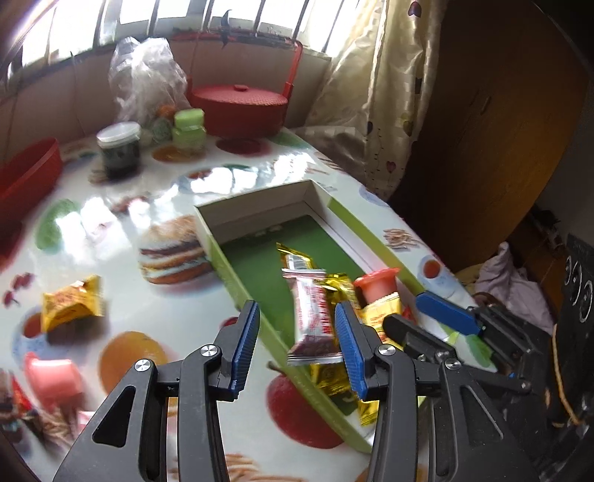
The direct distance between the surface at (376, 112) and the surface at (101, 231) works out to 71.0 cm.
Going straight from the surface at (443, 119) to the surface at (396, 306) covers 83.2 cm.
The surface at (376, 112) is farther from the camera than the surface at (396, 306) by 39.2 cm.
Comparing how far the surface at (443, 119) and the surface at (182, 170) are from the camera, the farther is the surface at (443, 119).
The picture puts the surface at (354, 355) at a depth of 8.0 cm.
Between the surface at (101, 231) and the surface at (336, 88), the nearer to the camera turns out to be the surface at (101, 231).
From the surface at (336, 88) to the surface at (182, 170) it is 60.7 cm.
